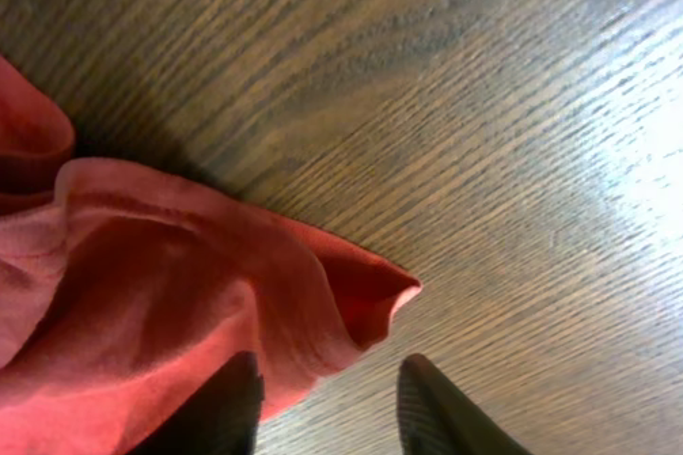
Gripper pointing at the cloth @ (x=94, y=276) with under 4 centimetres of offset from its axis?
no
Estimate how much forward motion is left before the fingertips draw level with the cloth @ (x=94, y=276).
1.3 centimetres
